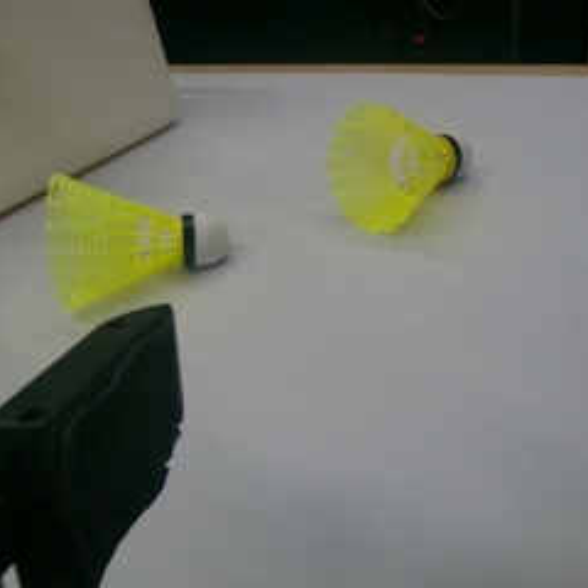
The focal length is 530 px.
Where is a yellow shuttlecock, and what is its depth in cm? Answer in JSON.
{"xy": [393, 160], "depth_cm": 30.0}
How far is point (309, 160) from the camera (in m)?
0.370
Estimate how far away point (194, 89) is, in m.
0.559
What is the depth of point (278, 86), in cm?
53.0
